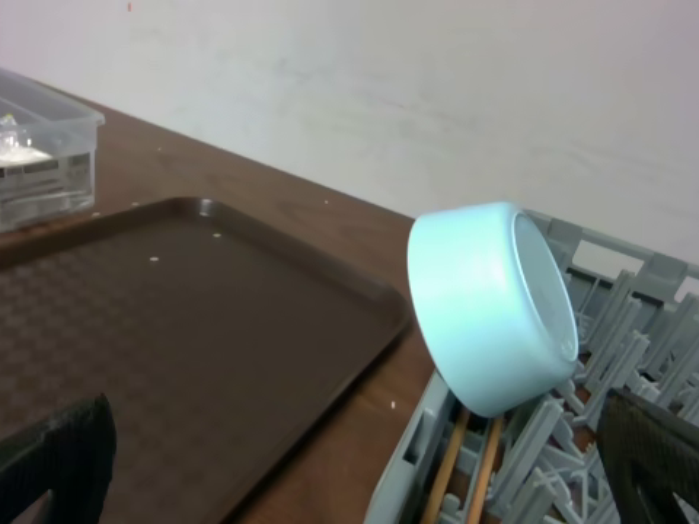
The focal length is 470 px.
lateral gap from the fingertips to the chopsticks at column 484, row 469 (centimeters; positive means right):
+7.5
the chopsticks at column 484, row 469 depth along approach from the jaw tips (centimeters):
13.3
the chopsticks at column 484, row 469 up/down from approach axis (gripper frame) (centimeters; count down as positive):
+16.0
